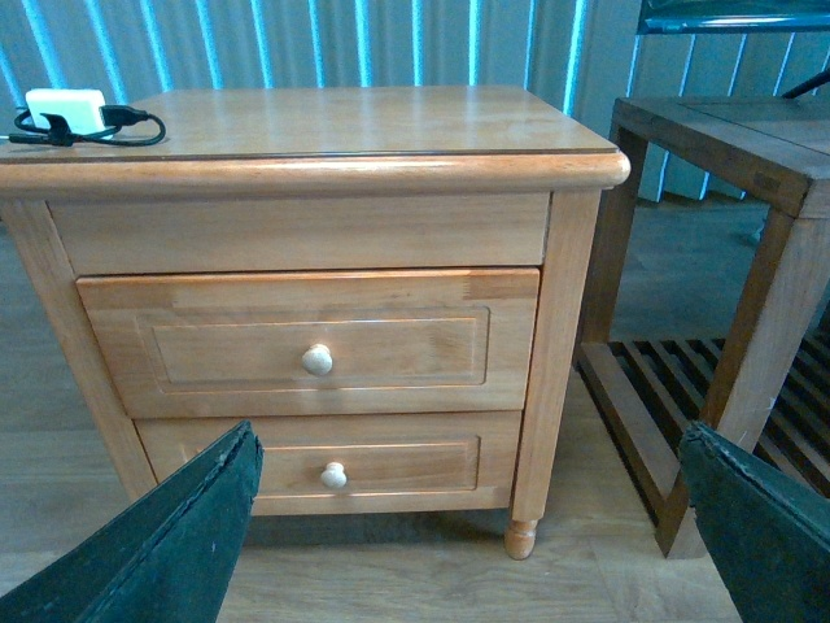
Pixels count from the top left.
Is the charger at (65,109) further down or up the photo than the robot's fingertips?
Up.
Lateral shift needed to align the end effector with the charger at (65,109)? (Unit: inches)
left: 10.6
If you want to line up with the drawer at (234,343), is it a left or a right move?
left
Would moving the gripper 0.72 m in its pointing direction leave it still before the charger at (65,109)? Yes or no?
No.
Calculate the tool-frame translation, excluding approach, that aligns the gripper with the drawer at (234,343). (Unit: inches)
left: 6.3 and down: 6.4
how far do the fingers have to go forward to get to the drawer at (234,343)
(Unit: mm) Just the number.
285
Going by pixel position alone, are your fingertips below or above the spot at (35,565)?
Above.
